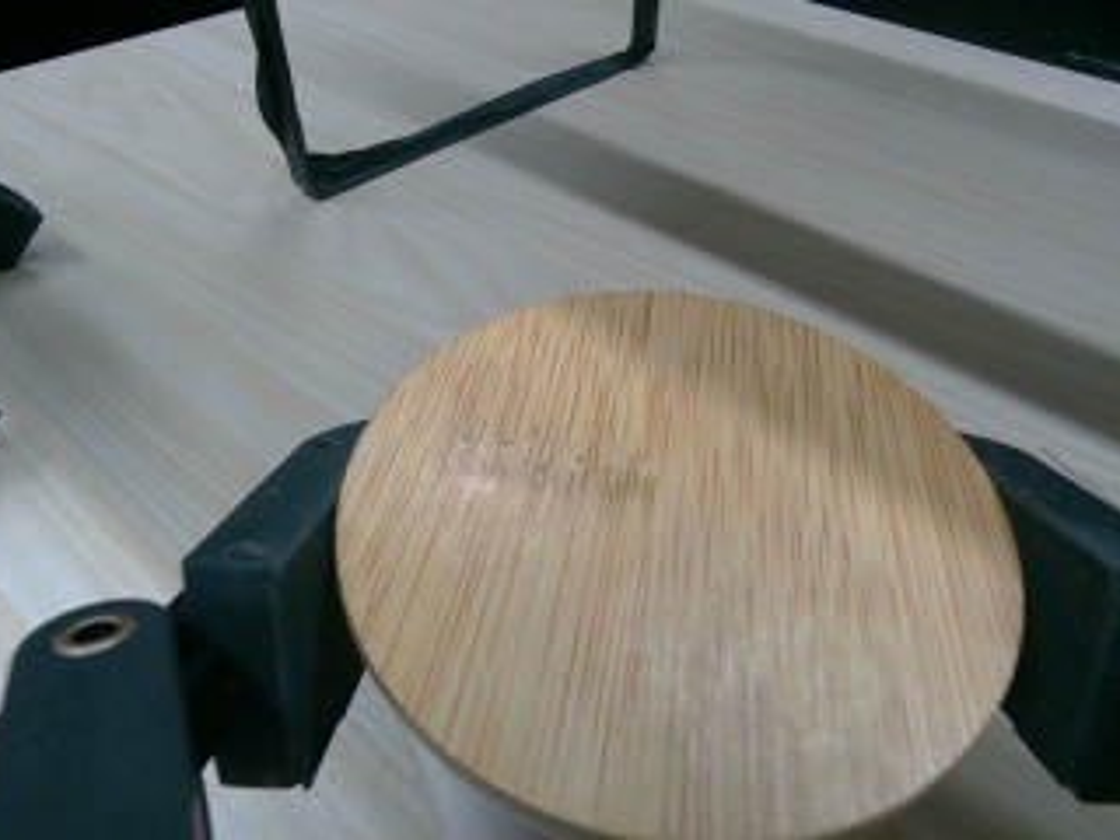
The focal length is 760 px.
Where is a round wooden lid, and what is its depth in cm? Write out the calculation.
Position in the image: (680, 572)
Edges: (336, 555), (1019, 573)
Size in the image = √((1019 − 336)² + (573 − 555)²) = 683 px
Real size ≈ 6.4 cm
Depth = focal length × real size ÷ size in the image = 760 × 6.4 ÷ 683 = 7.1 cm
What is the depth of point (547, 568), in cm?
7.0
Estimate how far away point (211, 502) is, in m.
0.180
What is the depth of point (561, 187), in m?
0.291
